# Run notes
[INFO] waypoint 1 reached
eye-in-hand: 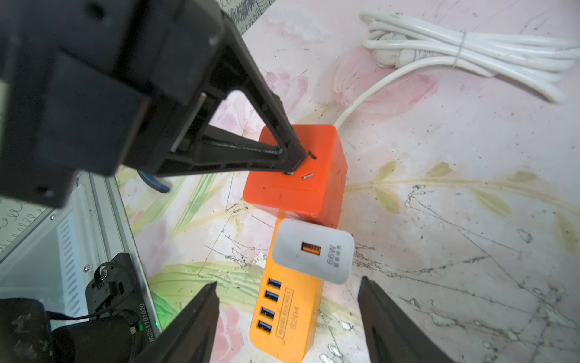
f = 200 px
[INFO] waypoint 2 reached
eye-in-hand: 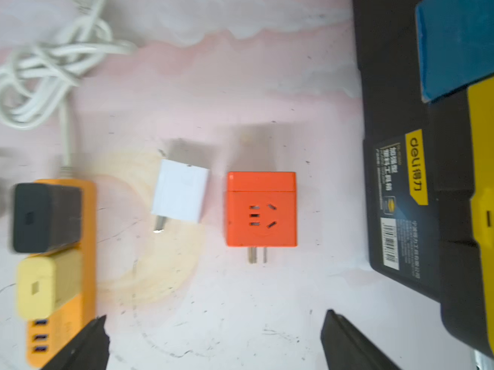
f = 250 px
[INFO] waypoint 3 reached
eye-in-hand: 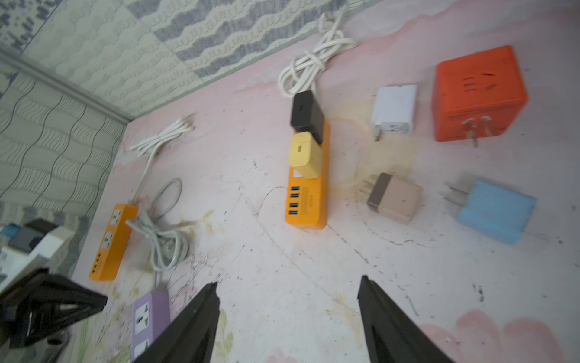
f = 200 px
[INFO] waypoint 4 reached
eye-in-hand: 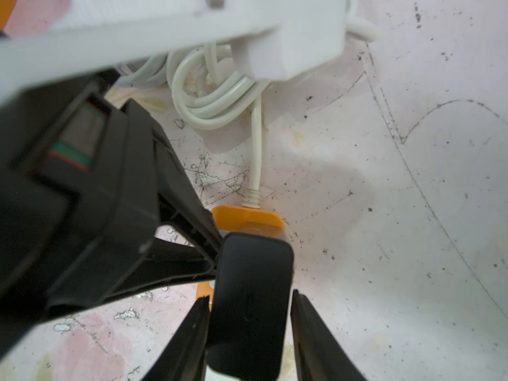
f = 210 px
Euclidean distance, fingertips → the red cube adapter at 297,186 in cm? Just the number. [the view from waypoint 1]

6.7

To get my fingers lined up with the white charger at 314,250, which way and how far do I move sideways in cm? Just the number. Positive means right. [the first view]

1.7

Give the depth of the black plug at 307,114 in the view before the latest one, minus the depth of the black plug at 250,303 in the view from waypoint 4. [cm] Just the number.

16.7

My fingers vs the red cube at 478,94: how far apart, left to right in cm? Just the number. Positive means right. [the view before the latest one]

17.7

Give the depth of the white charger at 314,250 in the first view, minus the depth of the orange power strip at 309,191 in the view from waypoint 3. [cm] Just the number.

-14.2

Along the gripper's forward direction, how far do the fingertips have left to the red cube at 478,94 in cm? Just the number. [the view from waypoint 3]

14.0

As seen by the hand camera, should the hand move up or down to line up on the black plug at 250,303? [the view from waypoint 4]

up

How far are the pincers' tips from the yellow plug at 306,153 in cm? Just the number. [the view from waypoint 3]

16.6

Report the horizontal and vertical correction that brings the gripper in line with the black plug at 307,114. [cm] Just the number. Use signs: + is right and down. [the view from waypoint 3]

[2.2, -4.2]

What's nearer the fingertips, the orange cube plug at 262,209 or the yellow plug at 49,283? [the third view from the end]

orange cube plug

